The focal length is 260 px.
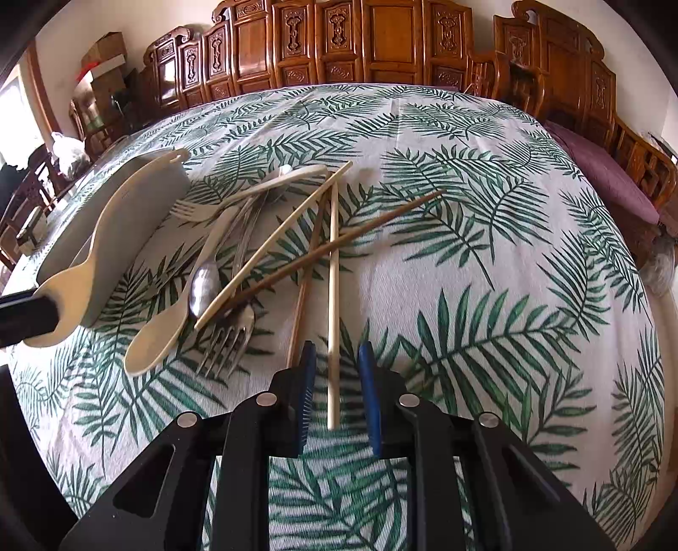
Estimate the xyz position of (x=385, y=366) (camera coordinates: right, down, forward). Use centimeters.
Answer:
(2.4, 4.0, 12.6)

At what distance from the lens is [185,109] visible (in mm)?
1164

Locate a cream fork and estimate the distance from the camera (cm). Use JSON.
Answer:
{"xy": [195, 210], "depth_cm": 22.1}

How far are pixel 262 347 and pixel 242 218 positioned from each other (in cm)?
11.8

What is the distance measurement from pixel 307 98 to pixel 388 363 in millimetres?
500

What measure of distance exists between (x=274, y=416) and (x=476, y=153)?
31.7 centimetres

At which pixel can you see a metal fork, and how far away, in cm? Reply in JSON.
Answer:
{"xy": [226, 343], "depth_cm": 14.0}

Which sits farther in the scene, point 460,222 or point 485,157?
point 485,157

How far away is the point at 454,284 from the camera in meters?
0.149

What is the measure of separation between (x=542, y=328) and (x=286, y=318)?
0.520ft

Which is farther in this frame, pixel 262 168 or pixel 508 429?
pixel 262 168

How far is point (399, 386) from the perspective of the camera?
88mm

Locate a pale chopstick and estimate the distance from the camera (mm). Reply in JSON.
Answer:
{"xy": [334, 296], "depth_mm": 149}

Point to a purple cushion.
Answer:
[601, 169]

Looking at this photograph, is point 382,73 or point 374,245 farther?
point 382,73

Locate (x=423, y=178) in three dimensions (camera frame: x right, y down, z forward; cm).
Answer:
(7.9, -9.9, 21.6)

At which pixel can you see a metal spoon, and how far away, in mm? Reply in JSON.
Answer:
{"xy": [203, 288], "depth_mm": 150}

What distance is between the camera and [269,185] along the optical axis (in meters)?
0.201

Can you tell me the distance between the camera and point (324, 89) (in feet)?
1.492

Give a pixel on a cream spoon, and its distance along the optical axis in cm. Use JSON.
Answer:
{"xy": [161, 334], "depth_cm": 13.8}

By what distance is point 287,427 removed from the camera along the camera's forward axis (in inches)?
2.75

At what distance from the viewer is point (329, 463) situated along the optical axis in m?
0.101

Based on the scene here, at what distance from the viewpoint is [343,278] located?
0.523 ft
